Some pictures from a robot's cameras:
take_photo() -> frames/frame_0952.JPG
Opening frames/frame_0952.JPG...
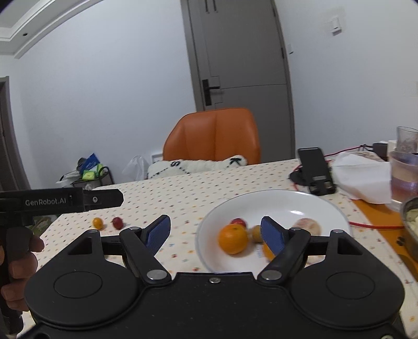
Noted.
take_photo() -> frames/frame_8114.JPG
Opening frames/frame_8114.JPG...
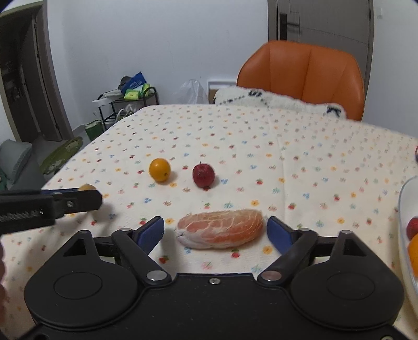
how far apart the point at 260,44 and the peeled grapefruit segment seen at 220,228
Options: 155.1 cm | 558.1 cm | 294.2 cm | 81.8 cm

155.1 cm

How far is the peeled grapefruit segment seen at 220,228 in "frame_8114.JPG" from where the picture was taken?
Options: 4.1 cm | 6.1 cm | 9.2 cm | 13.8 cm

13.8 cm

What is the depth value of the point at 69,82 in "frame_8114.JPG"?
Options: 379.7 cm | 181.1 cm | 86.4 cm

181.1 cm

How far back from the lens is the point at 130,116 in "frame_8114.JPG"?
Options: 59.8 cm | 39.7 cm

39.7 cm

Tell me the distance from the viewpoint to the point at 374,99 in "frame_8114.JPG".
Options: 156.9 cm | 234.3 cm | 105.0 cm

105.0 cm

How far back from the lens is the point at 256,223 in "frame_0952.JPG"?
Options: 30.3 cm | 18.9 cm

30.3 cm

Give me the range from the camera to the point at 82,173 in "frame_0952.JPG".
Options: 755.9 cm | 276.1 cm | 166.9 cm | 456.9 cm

166.9 cm

